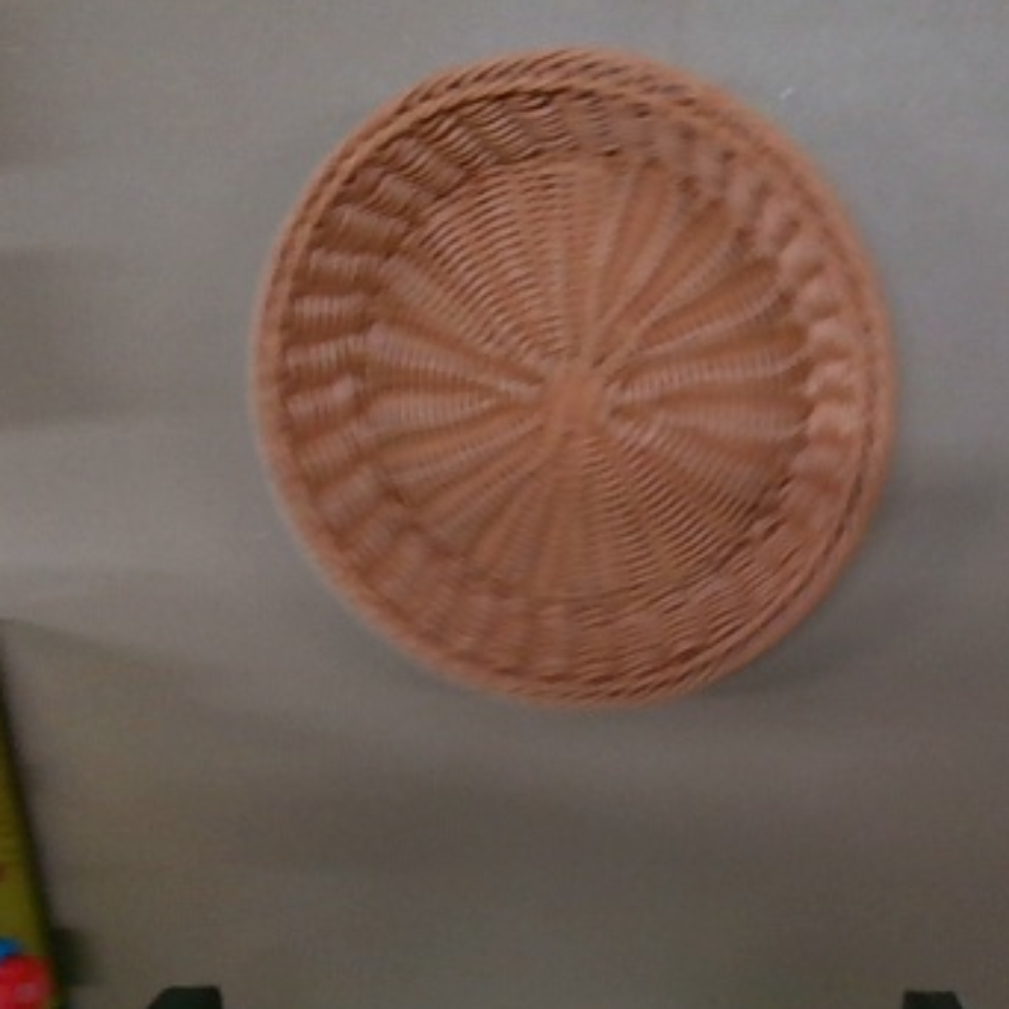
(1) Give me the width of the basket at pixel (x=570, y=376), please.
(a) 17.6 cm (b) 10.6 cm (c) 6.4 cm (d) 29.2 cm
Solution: (d) 29.2 cm
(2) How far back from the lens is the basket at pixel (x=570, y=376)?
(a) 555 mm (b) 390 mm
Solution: (a) 555 mm
